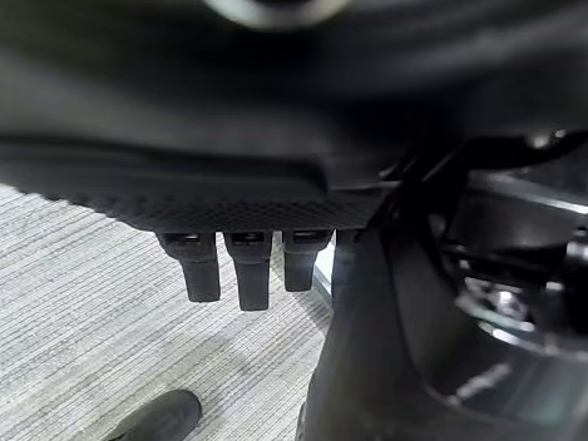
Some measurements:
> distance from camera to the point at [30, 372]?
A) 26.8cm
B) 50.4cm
B
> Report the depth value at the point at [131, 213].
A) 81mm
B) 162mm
A
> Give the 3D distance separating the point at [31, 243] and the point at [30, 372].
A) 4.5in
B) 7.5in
B
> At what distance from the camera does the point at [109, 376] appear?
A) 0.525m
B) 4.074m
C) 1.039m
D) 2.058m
A
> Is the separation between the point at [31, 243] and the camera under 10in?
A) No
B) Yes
A
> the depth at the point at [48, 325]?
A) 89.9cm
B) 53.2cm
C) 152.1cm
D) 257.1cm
B
